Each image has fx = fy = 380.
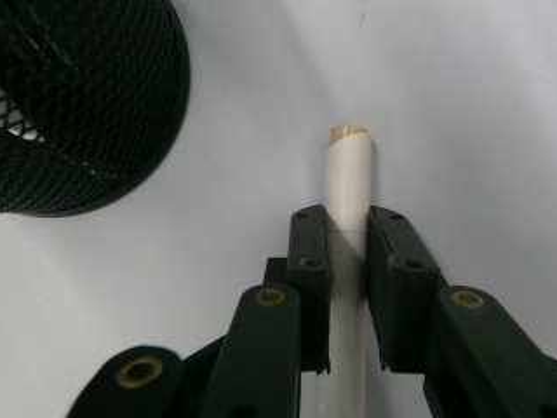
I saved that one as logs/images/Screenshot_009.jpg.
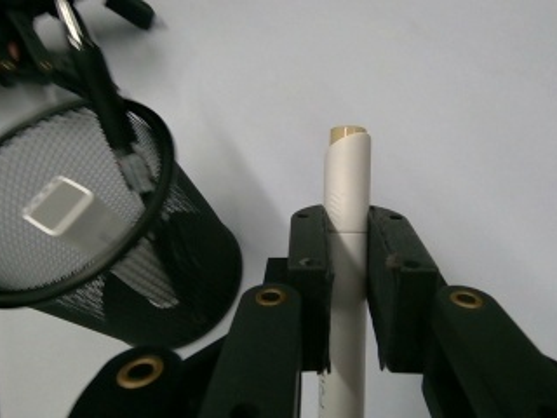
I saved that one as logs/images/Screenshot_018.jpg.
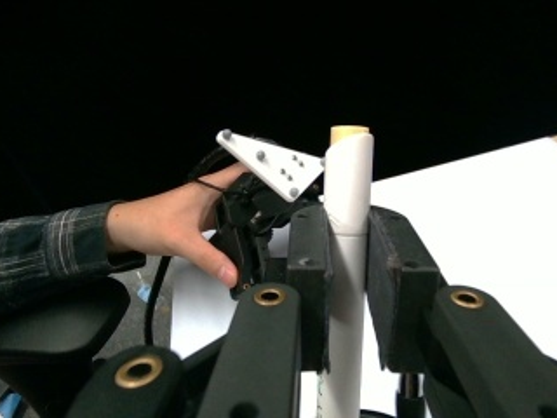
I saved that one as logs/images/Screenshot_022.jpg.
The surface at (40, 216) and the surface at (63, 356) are 124 mm apart.
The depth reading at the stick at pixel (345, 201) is 95 mm.
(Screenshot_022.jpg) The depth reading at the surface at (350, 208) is 95 mm.
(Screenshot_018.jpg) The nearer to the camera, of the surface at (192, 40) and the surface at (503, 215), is the surface at (503, 215).
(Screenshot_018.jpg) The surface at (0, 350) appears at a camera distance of 225 mm.
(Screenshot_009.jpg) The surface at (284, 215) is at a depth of 113 mm.
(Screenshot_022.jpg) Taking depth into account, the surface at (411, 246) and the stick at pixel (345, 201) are 22 mm apart.
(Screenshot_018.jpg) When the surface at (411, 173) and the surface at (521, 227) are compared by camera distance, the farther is the surface at (411, 173).
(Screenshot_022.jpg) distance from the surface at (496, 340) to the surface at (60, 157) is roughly 1216 mm
